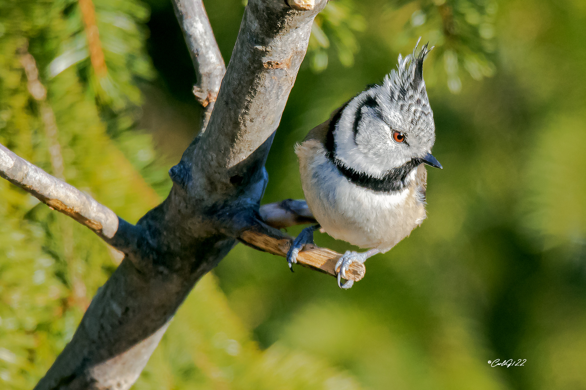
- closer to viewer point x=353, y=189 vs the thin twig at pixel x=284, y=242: thin twig at pixel x=284, y=242
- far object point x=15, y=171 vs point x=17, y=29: point x=17, y=29
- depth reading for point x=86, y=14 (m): 0.292
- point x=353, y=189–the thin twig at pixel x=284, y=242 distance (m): 0.057
